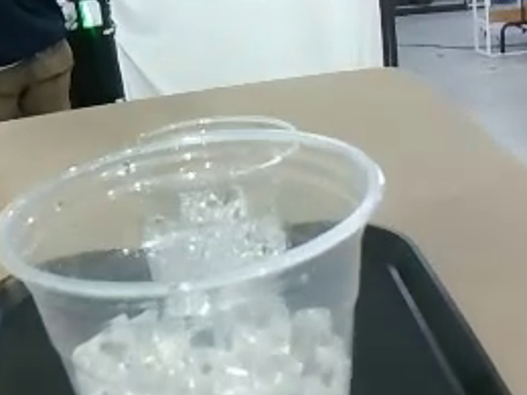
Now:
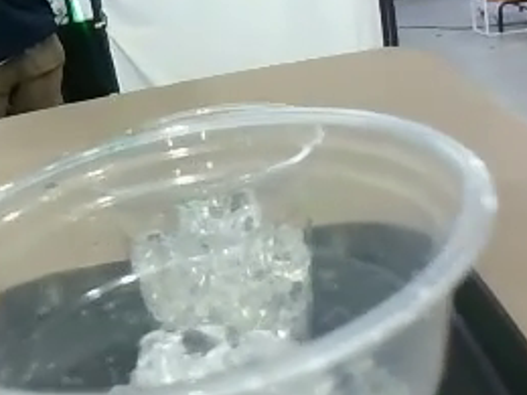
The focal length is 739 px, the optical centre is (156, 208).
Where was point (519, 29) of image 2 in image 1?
[521, 51]
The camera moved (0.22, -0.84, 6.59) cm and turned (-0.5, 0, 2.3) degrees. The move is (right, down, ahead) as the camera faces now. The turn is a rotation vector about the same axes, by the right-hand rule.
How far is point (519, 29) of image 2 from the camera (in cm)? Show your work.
In image 1: (521, 51)
Lens distortion: too large to triangulate
Depth ≈ 415.0 cm
